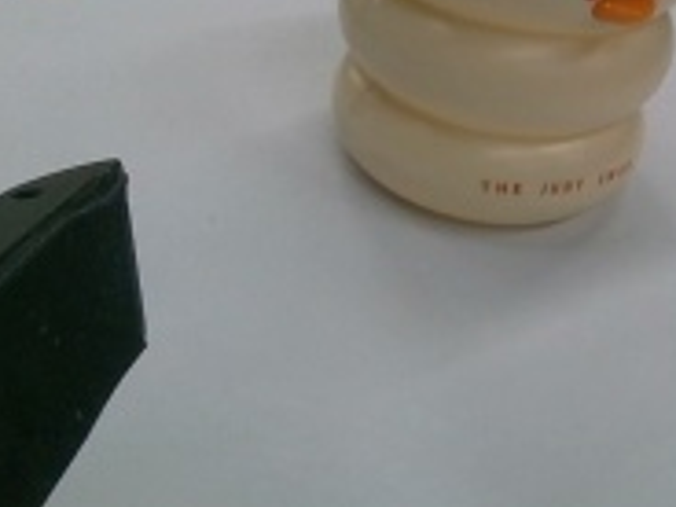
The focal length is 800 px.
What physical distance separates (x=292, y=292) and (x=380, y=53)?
0.07m

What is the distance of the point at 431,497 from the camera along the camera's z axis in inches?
6.84

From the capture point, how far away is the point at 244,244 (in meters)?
0.23

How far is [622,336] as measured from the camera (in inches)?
8.26

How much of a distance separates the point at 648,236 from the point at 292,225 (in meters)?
0.11

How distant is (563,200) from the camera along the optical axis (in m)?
0.23

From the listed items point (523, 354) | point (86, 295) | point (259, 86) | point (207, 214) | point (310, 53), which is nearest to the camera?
point (86, 295)

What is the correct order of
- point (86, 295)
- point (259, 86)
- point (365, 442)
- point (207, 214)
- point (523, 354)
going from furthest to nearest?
point (259, 86) > point (207, 214) > point (523, 354) > point (365, 442) > point (86, 295)

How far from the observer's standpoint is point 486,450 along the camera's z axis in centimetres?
18.3

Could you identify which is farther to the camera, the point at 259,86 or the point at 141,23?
the point at 141,23

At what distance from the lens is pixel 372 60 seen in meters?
0.22

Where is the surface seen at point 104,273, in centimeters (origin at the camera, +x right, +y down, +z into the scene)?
(-2.5, 0.2, 9.1)

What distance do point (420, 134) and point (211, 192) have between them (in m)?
0.07

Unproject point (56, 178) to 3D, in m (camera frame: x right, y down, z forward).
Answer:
(-0.031, -0.009, 0.094)

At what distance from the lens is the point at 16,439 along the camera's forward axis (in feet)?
0.25

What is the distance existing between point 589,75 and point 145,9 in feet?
0.68

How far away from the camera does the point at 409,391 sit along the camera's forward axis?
19.4 centimetres

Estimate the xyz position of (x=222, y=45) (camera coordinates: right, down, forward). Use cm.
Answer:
(-4.5, -8.2, 31.5)

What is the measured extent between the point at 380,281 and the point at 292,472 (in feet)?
0.21

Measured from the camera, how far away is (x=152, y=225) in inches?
9.23

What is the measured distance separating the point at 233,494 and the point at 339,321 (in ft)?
0.17

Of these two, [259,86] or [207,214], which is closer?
[207,214]
